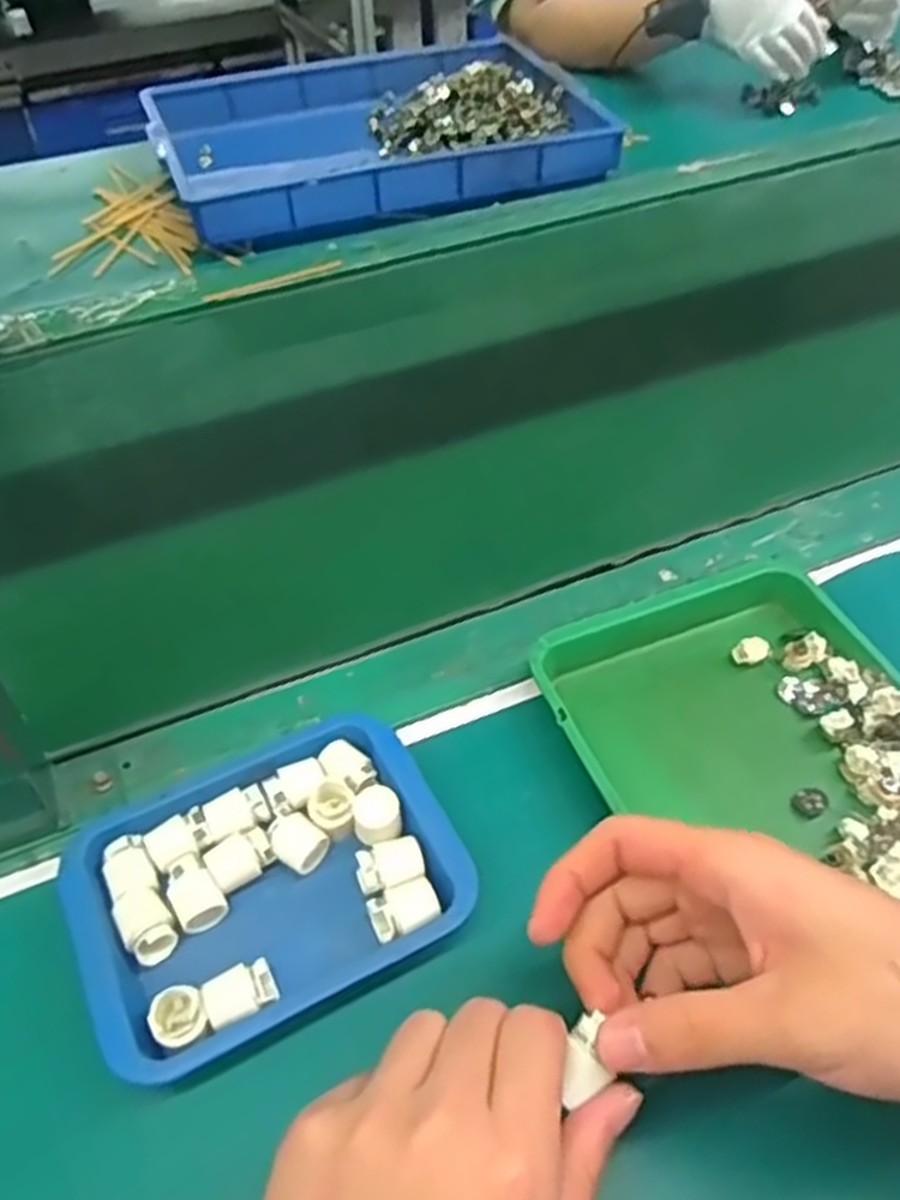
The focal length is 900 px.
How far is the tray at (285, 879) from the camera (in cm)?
40.1
